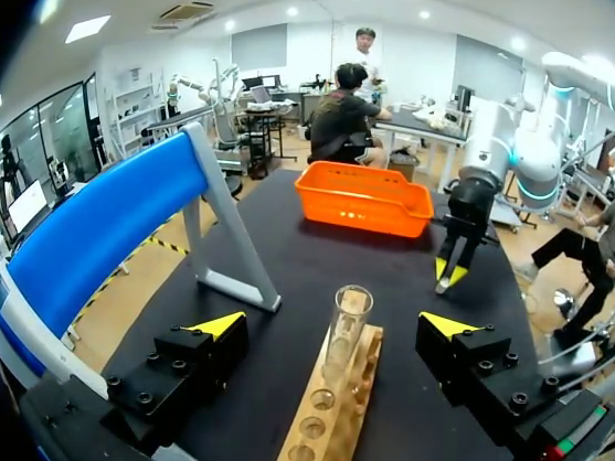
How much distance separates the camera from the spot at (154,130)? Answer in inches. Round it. 99 in or so.
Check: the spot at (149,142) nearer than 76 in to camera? no
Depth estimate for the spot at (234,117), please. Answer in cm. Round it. Maybe 259 cm.
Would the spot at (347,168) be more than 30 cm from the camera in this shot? yes
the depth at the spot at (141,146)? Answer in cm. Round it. Roughly 327 cm from the viewpoint.
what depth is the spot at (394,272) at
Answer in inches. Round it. I'd say 16 in.
